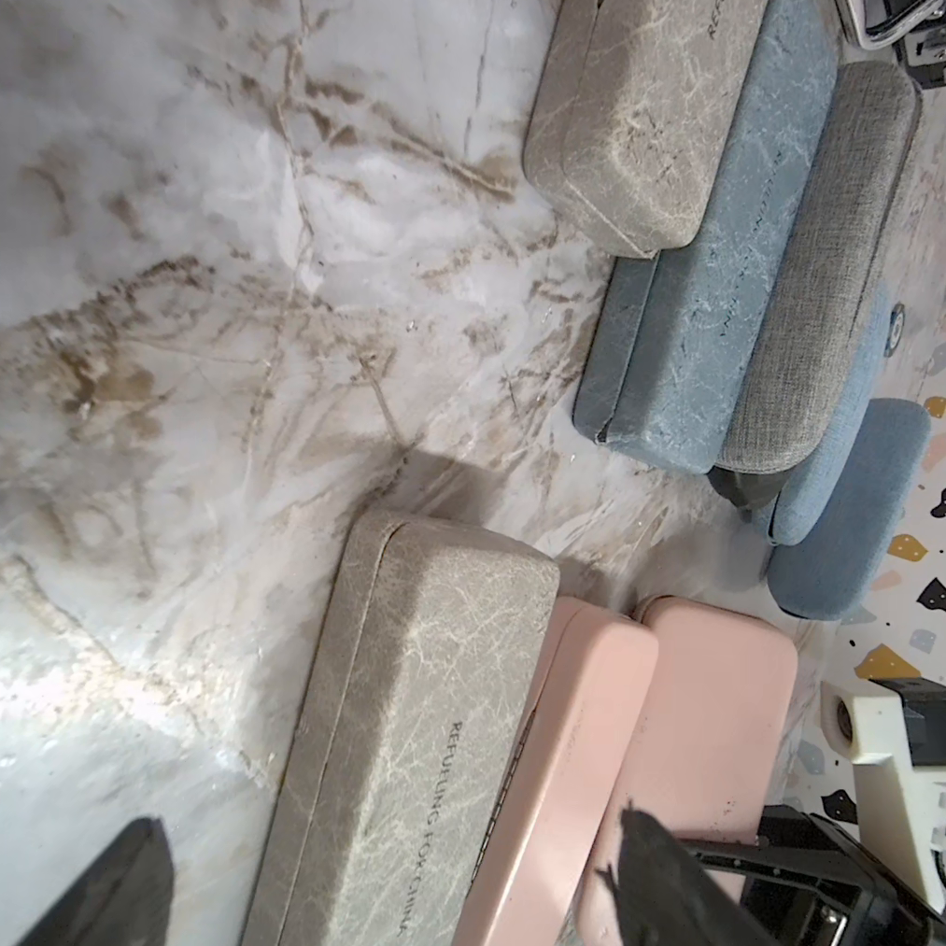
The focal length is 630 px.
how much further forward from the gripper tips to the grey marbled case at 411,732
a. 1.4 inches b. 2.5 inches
b. 2.5 inches
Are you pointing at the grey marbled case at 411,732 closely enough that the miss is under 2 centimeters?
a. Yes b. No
b. No
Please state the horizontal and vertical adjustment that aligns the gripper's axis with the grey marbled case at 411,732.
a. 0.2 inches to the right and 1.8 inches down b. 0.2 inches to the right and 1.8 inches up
a. 0.2 inches to the right and 1.8 inches down
